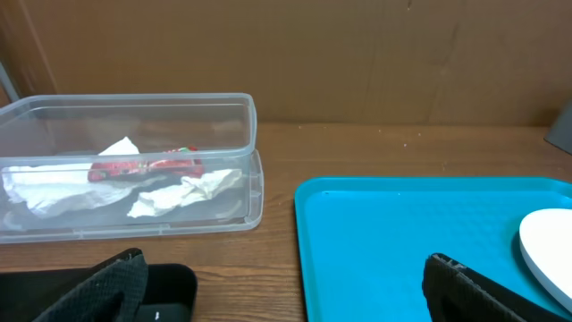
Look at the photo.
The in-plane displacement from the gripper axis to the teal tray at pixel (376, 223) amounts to 0.108m to the right and 0.149m down.
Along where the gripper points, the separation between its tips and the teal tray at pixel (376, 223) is 0.213m.
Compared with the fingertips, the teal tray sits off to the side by 0.108m to the right.
